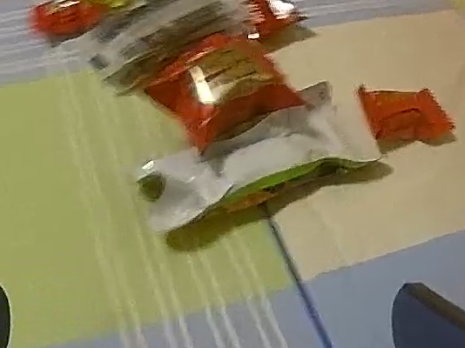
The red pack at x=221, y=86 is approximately 5 cm in width.
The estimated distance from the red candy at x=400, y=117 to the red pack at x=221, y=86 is 10 cm.
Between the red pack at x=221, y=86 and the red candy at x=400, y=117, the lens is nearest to the red pack.
